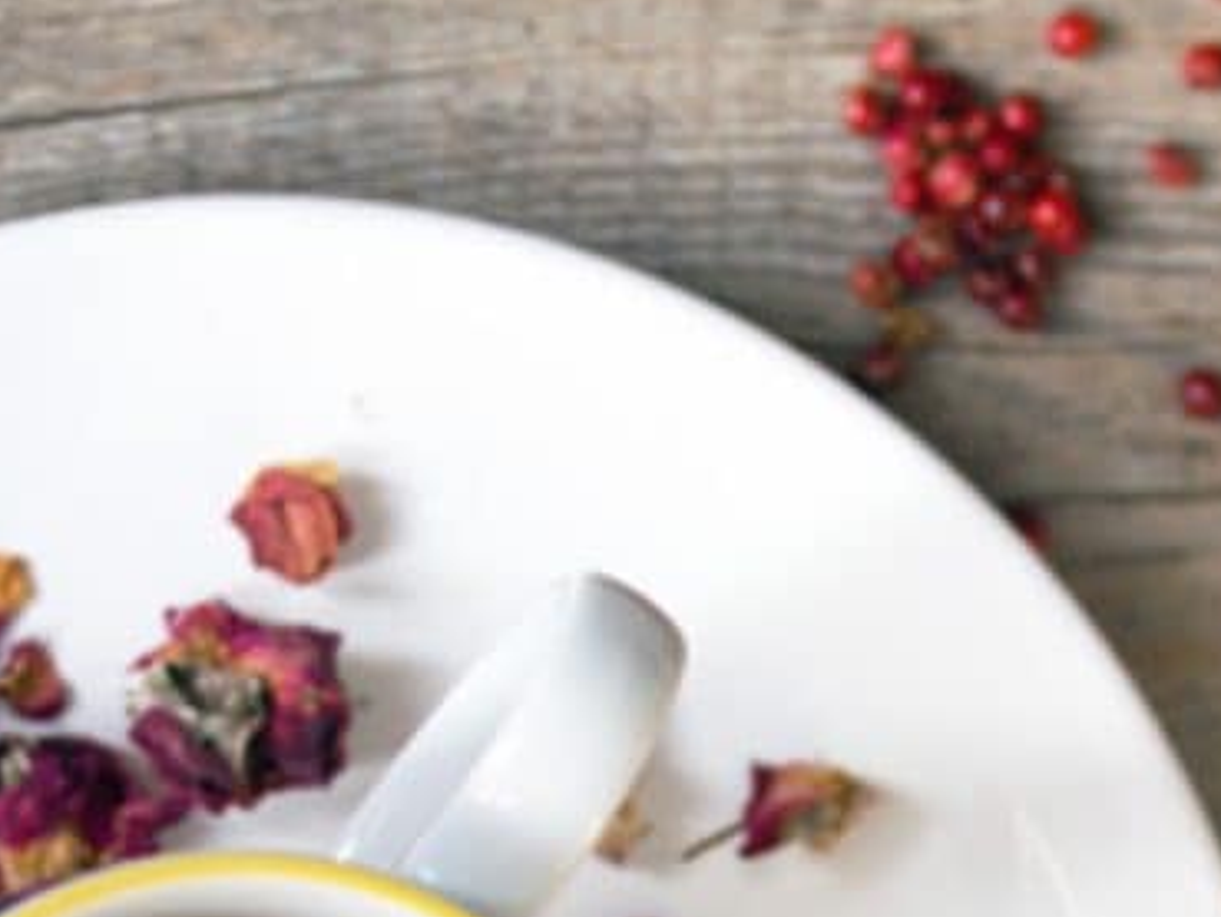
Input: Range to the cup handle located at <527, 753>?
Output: 17.3 inches
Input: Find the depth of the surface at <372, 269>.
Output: 19.3 inches
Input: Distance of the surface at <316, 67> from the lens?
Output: 20.6 inches
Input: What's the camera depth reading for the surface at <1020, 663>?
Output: 19.8 inches
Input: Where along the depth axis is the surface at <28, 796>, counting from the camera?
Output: 19.2 inches
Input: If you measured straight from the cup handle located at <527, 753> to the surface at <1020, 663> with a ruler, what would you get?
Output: 3.1 inches
